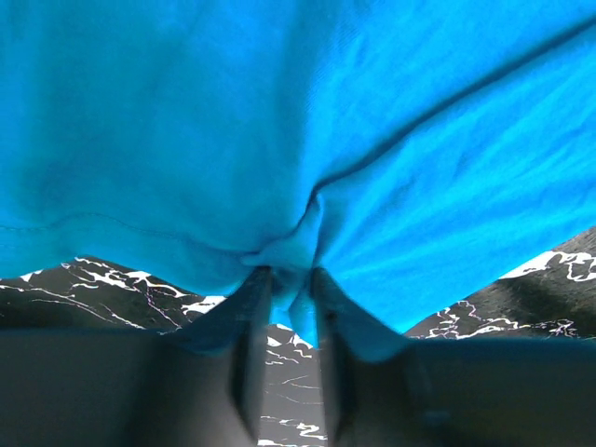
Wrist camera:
[request] Left or right of the claw is the teal-blue soft cloth t-shirt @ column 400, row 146?
[reply] Right
